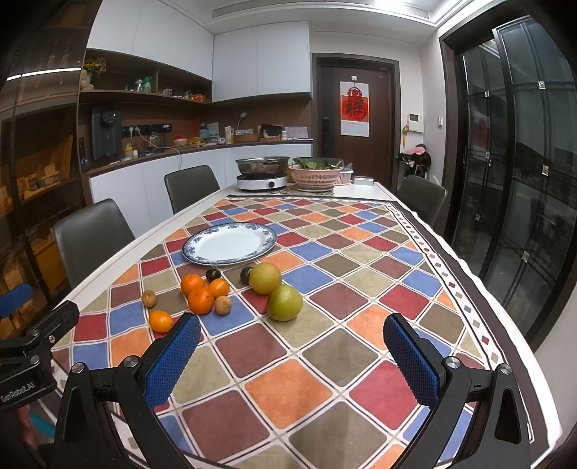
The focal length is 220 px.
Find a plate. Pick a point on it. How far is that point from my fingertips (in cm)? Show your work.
Where the fingertips would meet: at (294, 310), depth ≈ 12.9 cm
Plate: at (227, 243), depth ≈ 49.9 cm
Forward = object depth − fingertip depth = 49.9 − 12.9 = 37.0 cm
Right of the fingertips ≈ -15.1 cm
Down from the fingertips ≈ -4.9 cm
Straight-line distance = √(forward² + right² + down²) = √(37.0² + (-15.1)² + (-4.9)²) = 40.3 cm
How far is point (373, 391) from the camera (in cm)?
18.5
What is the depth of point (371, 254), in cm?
45.3
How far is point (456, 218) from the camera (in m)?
1.60
